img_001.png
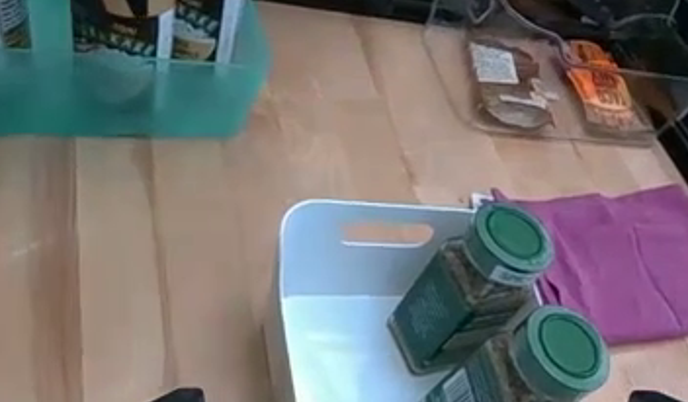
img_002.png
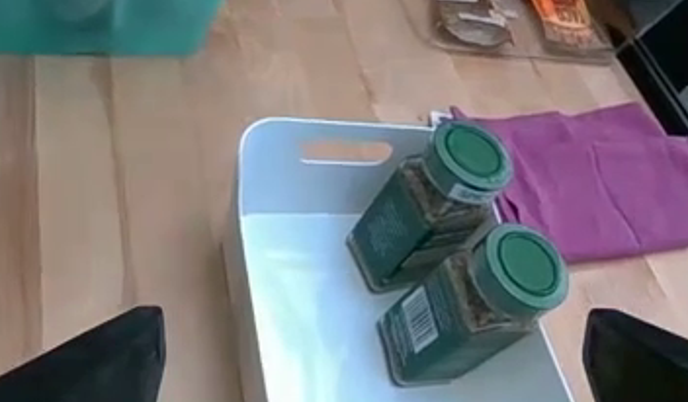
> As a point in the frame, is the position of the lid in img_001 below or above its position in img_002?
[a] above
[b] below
b
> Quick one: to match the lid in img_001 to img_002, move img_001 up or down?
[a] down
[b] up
b
